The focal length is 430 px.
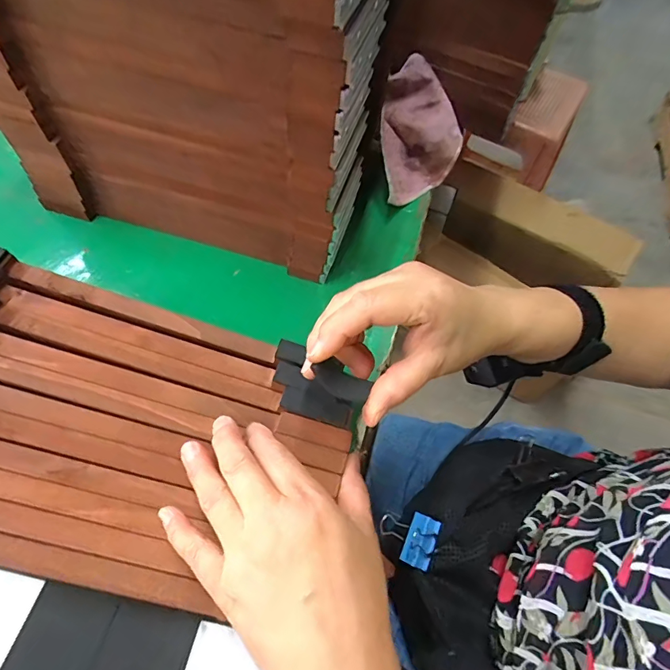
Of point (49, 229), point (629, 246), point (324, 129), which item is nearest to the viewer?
point (324, 129)

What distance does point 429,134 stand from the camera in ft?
1.656

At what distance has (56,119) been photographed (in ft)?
1.179

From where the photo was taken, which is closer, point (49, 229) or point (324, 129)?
point (324, 129)

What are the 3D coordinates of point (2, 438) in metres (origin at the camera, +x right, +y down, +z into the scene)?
(-0.210, 0.066, 0.271)

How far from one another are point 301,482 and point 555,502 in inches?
9.65

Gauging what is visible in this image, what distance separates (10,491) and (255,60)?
30.1cm

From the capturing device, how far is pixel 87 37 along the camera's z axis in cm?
29.3

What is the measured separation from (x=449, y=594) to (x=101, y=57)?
482 mm

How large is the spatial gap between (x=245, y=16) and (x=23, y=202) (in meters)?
0.346

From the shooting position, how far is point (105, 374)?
0.991ft

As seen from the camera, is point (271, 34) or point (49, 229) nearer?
point (271, 34)

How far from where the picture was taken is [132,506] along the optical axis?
0.266 metres

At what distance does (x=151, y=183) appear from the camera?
0.390 metres

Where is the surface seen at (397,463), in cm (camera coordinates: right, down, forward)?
(6.8, 14.1, 47.0)

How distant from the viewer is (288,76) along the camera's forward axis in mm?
262

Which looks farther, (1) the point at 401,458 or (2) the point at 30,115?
(1) the point at 401,458

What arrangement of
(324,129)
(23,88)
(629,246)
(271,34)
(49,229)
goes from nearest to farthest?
(271,34) → (324,129) → (23,88) → (49,229) → (629,246)

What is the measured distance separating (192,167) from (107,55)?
91 millimetres

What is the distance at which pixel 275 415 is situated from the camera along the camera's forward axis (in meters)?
0.307

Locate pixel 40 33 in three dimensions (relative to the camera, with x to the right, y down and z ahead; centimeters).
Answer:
(-20.5, -20.9, 29.9)

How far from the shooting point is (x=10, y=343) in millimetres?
300

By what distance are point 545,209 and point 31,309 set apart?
0.979 metres
